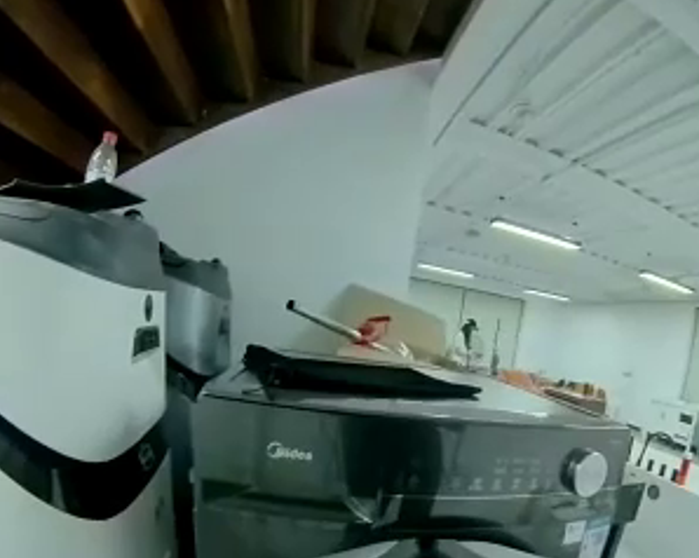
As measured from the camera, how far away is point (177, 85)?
4.918 ft

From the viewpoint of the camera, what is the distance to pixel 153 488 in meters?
0.65

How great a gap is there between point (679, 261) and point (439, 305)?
439.9 centimetres

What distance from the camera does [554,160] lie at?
293.7 cm

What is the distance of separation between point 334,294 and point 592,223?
3763mm

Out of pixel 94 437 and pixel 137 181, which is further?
pixel 137 181

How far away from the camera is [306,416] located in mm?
353

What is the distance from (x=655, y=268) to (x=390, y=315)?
5.22 metres

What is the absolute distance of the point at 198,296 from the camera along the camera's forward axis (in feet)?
4.24

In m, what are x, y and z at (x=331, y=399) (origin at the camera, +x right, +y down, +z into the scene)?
(-0.023, 0.138, 0.398)

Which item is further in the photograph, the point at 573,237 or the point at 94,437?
the point at 573,237

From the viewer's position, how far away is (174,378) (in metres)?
1.14

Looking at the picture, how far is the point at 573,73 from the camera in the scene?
198.0 cm

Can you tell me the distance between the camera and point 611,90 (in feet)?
6.42

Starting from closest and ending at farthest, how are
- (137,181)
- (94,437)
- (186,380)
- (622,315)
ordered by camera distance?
(94,437) → (186,380) → (137,181) → (622,315)

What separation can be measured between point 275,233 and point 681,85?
263.2 cm

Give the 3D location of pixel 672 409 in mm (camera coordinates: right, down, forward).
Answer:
(5440, 1949, 4185)

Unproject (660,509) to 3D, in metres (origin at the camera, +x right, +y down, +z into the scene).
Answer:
(1.942, 1.377, 1.366)

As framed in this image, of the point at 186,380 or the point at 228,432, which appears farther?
the point at 186,380

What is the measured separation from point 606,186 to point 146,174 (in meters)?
3.72

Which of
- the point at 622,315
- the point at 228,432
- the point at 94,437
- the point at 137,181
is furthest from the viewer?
the point at 622,315

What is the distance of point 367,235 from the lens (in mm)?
2009

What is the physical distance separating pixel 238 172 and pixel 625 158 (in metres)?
3.01
